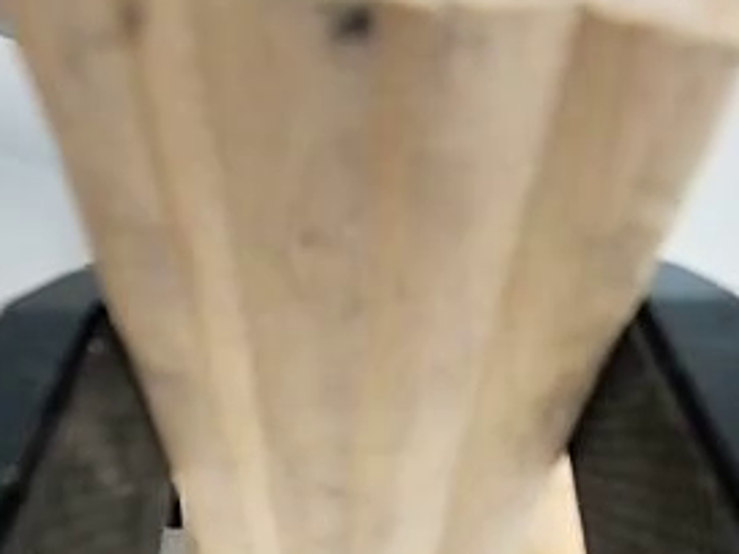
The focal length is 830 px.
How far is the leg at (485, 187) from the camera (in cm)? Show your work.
Actual size ≈ 5.2 cm
Endpoints: (116, 324), (725, 100)
Size in the image = √((725 − 116)² + (324 − 100)²) = 649 px
Distance = focal length × actual size ÷ size in the image = 830 × 5.2 ÷ 649 = 6.7 cm
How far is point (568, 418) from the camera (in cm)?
7.8
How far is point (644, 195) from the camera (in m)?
0.063
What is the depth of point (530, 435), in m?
0.077
